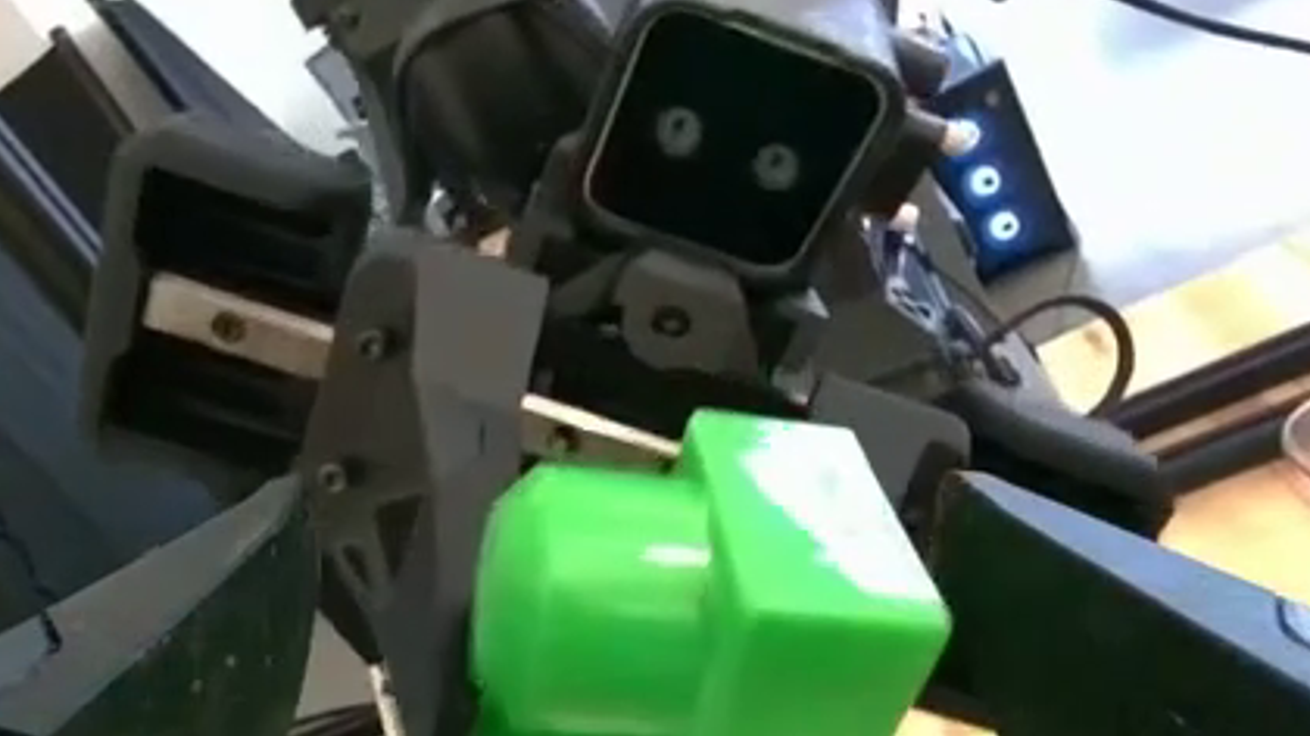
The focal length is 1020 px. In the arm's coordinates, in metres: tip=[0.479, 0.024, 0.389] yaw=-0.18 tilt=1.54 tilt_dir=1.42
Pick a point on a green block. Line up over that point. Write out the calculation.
Green block: at (706, 631)
Where the gripper would land: (651, 536)
Error right in the image ≈ 0.005 m
Error up in the image ≈ -0.020 m
Image right, in the arm's axes = (cos(yaw), sin(yaw)) = (cos(-0.18), sin(-0.18)) = (0.984, -0.179)
Image up, in the arm's axes = (-sin(yaw), cos(yaw)) = (0.179, 0.984)
Move = error right * image right + error up * image up = 0.005 * (0.984, -0.179) + (-0.020) * (0.179, 0.984) = (0.001, -0.021) m
Target = tip + move = (0.479, 0.024) + (0.001, -0.021) = (0.480, 0.003) m
Distance to move = sqrt(0.001^2 + (-0.021)^2) = 0.021 m
Already lined up (within 0.02 m)? 0.021 >= 0.02, so no
